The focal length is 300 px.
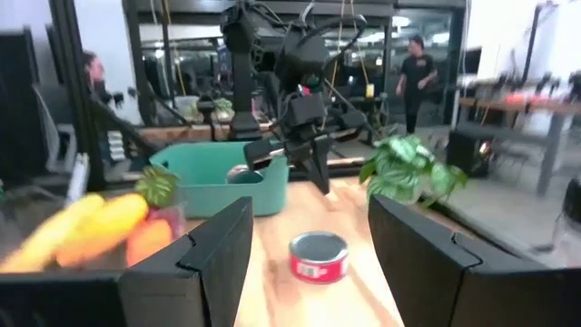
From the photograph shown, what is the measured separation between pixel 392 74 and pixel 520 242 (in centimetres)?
333.1

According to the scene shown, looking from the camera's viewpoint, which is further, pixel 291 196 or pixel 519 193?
pixel 519 193

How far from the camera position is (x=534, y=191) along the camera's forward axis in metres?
2.927

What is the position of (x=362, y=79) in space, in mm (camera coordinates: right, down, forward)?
(1188, -1325, 4767)

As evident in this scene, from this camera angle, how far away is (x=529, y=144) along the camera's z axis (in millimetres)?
2906

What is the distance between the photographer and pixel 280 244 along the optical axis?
489 mm

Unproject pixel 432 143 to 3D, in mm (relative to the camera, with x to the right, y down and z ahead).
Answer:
(2226, -276, 4573)

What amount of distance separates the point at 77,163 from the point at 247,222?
28.82 inches

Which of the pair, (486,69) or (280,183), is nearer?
(280,183)

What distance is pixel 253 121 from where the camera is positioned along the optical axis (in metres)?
0.736

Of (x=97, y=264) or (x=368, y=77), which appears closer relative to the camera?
(x=97, y=264)

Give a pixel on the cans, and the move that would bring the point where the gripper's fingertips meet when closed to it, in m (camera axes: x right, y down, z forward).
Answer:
(309, 264), offset (0.016, 0.117, 0.281)

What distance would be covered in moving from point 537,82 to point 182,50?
4.123m

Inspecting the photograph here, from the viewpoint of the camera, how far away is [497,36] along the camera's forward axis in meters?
3.931

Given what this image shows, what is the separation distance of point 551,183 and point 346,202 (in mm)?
3513

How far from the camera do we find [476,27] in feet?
13.752

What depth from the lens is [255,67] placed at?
18.61 inches

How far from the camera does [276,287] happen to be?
0.388 meters
